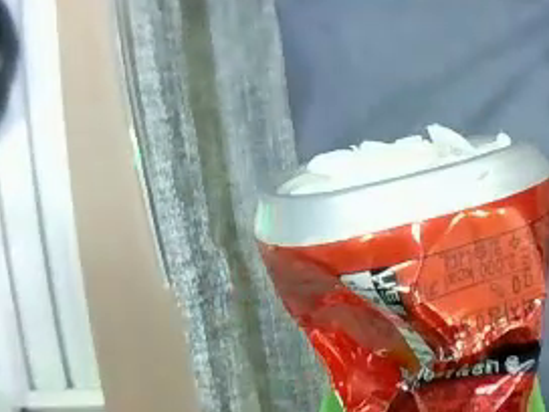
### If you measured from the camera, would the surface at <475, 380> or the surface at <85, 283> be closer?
surface at <475, 380>

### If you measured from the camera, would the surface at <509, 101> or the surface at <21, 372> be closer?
surface at <509, 101>

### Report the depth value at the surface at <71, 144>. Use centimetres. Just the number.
31.3

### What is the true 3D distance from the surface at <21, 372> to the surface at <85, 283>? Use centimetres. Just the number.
20.1

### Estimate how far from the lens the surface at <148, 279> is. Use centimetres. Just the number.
31.1

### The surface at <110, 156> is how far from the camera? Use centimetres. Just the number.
31.0

